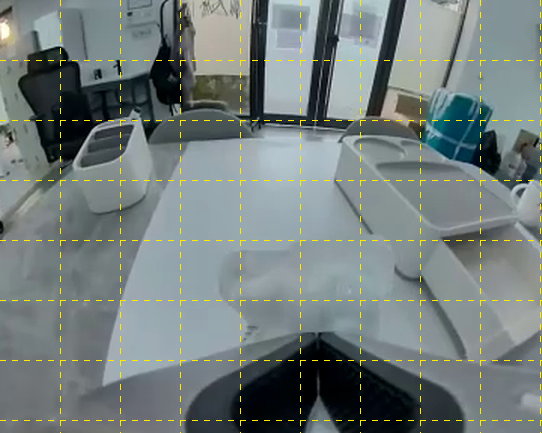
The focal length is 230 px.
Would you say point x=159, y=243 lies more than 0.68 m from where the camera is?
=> No
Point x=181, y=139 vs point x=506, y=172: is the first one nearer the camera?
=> Yes
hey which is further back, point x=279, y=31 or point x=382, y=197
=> point x=279, y=31
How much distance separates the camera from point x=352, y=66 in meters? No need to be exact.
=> 2.3
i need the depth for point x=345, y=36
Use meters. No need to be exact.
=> 2.1
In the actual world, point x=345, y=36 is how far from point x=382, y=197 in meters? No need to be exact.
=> 2.8
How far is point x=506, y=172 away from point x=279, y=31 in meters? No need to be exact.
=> 3.7
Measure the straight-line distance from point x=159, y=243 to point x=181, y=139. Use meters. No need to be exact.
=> 0.4
